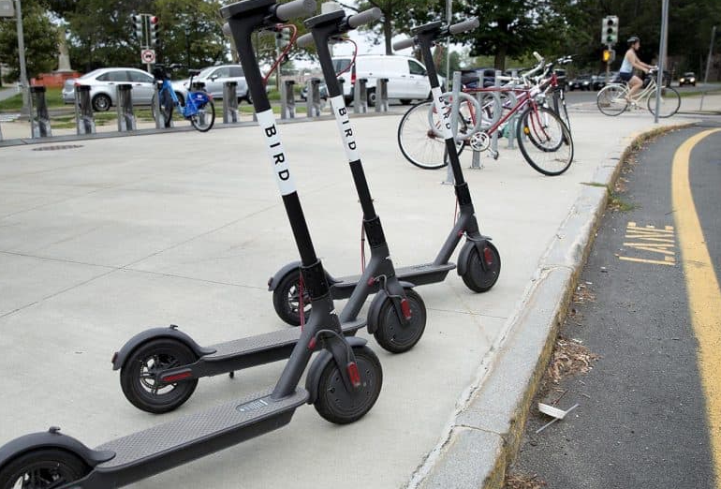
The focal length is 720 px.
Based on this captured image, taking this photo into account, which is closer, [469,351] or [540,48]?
[469,351]

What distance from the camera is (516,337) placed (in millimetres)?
3526

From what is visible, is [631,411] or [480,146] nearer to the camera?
[631,411]

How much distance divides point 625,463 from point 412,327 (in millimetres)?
1124

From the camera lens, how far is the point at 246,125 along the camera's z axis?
1672cm

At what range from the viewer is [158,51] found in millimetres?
52945

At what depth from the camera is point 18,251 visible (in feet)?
16.9

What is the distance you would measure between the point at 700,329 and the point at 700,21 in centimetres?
8723

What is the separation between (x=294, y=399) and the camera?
256 centimetres

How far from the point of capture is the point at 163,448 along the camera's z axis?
2.25 meters

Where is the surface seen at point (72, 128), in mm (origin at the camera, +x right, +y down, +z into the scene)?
(-7167, -2876, 17652)

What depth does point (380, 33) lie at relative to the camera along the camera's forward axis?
4179 cm

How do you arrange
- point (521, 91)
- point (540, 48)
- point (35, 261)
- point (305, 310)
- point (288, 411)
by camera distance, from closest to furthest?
point (288, 411), point (305, 310), point (35, 261), point (521, 91), point (540, 48)

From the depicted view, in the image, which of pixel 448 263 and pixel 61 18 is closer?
pixel 448 263

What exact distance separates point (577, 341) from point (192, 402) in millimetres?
2071

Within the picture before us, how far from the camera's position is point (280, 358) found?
3127 mm

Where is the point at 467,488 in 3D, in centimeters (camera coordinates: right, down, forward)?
(34, 78, 227)

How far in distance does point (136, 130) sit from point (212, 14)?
28697 millimetres

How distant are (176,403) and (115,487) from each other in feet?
2.42

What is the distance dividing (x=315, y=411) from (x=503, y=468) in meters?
0.80

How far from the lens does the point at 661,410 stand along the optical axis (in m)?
3.10

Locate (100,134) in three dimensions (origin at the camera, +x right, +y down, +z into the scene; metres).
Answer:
(-5.44, -2.30, 14.87)

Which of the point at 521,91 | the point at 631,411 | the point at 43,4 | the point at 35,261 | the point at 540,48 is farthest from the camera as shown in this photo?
the point at 43,4
